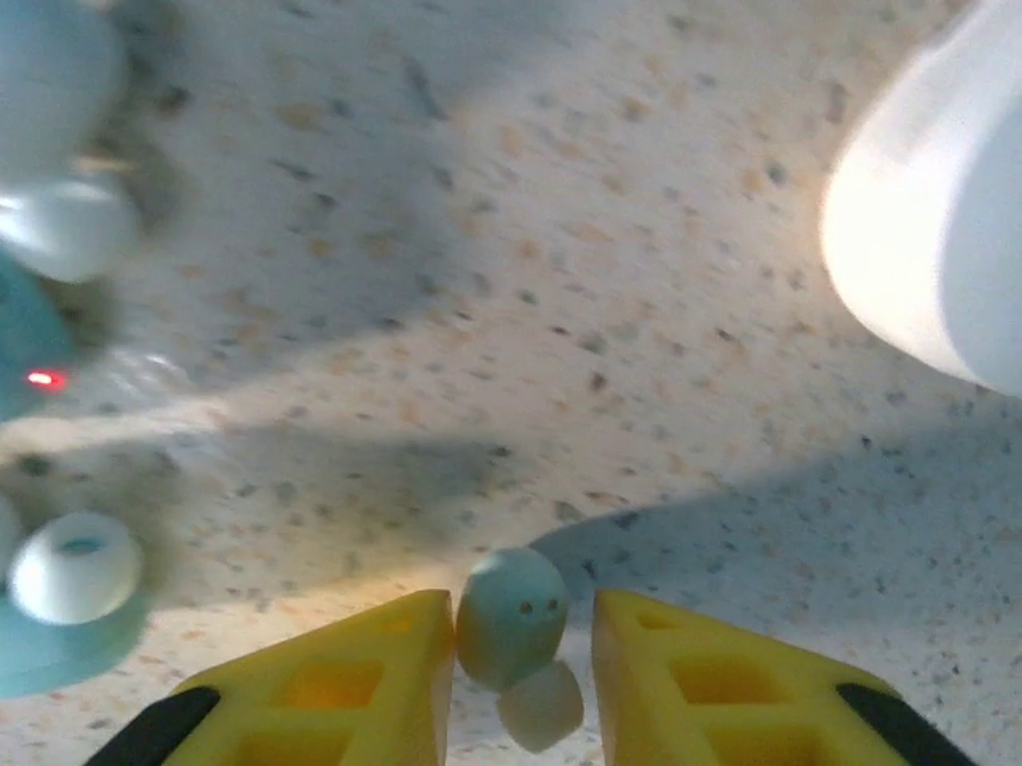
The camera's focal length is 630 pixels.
What's the camera depth reading for the pale-blue open case located at 40,647? I need it in metres. Round it. Format: JSON
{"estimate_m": 0.07}

Would a ruler show the pale-blue earbud as wider than 0.035 m? Format: JSON
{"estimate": false}

distance from camera to the white rounded case located at 942,240? I need it in metres. Round it. Format: JSON
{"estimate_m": 0.06}

